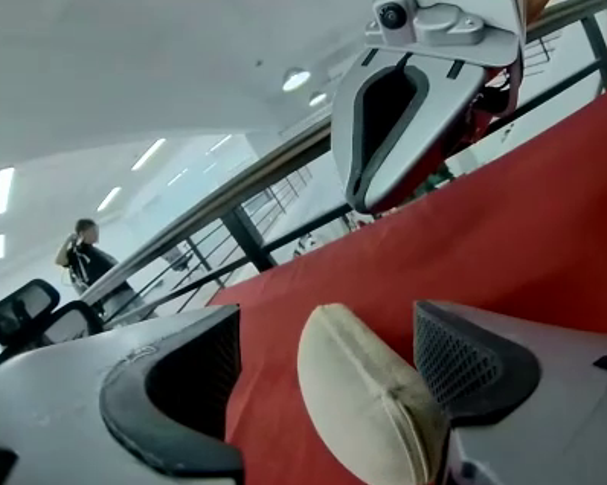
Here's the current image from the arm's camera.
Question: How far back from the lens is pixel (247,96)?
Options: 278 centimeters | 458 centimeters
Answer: 458 centimeters

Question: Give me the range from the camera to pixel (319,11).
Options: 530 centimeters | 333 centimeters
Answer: 333 centimeters

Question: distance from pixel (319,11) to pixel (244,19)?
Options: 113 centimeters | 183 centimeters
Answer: 183 centimeters

